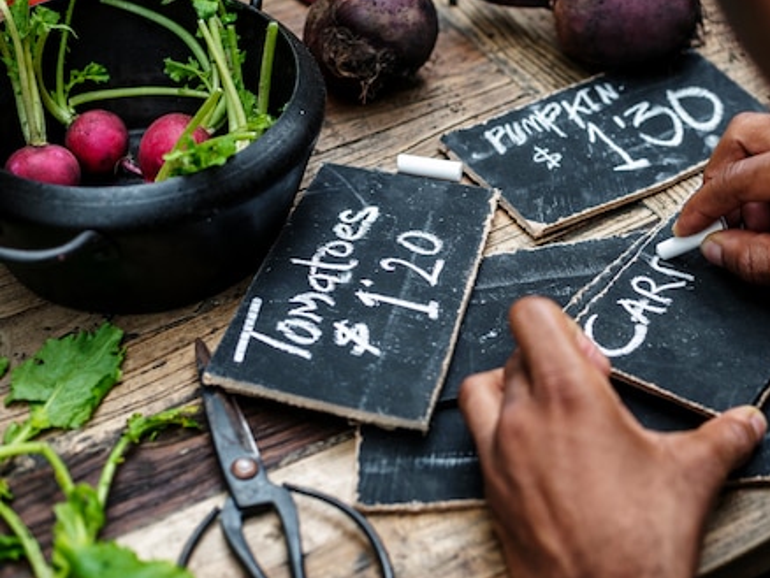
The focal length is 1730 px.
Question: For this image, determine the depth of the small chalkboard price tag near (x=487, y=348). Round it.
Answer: 0.84 metres

